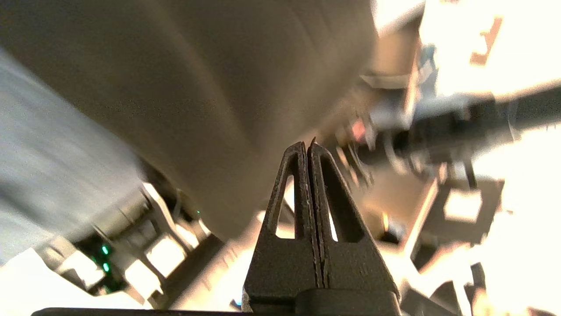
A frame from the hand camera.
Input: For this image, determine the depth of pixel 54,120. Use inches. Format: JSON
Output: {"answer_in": 6.9}
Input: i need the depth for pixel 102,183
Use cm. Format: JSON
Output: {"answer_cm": 23.1}
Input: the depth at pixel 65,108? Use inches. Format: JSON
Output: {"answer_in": 7.0}
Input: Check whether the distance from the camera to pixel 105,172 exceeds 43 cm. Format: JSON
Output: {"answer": false}
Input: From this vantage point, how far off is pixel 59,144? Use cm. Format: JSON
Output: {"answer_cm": 18.5}
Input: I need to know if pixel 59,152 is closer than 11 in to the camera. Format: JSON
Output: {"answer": true}
